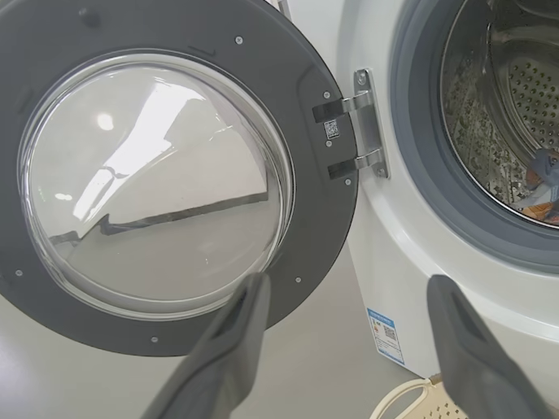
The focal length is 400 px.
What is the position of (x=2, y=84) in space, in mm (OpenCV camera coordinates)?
(-264, -120, 414)

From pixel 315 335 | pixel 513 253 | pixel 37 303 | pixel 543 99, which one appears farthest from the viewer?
pixel 315 335

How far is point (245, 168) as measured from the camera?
45.4 centimetres

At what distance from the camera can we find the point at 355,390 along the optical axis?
2.202 ft

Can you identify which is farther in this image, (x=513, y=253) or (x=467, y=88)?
(x=467, y=88)

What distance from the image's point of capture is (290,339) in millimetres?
857

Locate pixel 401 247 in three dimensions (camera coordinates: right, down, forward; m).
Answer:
(0.166, 0.052, 0.525)

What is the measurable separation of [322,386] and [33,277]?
1.585ft

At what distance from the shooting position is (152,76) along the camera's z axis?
413 mm

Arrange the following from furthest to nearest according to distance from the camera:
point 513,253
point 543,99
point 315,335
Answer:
point 315,335, point 543,99, point 513,253

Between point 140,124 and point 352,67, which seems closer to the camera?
point 140,124

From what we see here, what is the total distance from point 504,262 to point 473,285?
2.36 inches

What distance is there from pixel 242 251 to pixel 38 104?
0.257 meters

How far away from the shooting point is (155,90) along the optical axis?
41.5cm

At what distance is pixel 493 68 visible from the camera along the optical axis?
630mm

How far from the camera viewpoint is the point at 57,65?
41.3 cm

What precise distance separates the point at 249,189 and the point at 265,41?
0.161m

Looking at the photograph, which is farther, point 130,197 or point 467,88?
point 467,88

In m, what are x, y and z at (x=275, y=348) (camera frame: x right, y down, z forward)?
(-0.008, 0.293, 0.840)

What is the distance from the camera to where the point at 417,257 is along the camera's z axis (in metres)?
0.515

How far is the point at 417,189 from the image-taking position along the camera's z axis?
481 millimetres

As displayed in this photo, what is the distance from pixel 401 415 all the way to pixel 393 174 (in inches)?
11.78

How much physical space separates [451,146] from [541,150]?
19.6 centimetres
